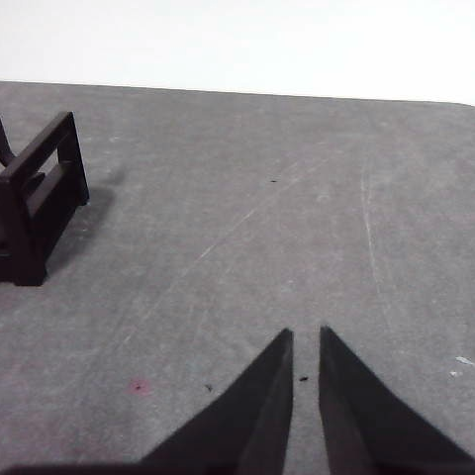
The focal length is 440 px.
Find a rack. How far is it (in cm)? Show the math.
Position in the image: (31, 208)
Endpoints: (35, 138), (35, 285)
Span in pixels = 285 - 138 = 147 px
True span: about 9.8 cm
Depth = focal length * true span / span in pixels = 440 * 9.8 / 147 = 29.3 cm
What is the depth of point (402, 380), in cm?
26.1
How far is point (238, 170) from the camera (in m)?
0.47
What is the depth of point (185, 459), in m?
0.07
